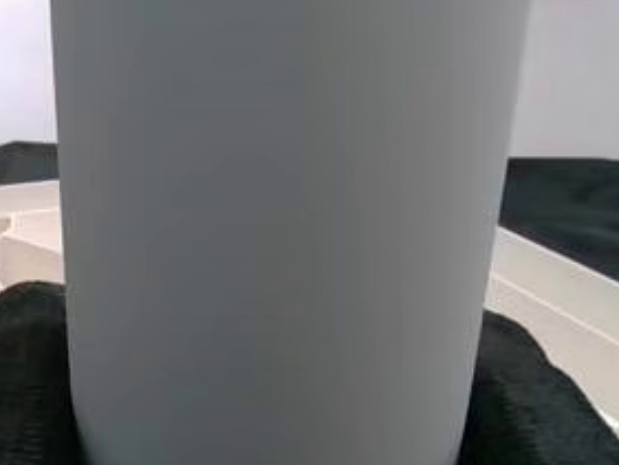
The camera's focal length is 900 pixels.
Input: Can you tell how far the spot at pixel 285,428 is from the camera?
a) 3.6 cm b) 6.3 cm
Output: b
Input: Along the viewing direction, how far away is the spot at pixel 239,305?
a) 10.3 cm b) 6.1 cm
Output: b
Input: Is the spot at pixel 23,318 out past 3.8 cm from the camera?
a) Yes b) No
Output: a
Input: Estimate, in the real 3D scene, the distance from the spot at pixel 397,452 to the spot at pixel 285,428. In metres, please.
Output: 0.009 m.
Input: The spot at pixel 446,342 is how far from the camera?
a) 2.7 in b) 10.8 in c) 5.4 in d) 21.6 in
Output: a
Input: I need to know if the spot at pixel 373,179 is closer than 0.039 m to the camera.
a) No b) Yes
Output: a
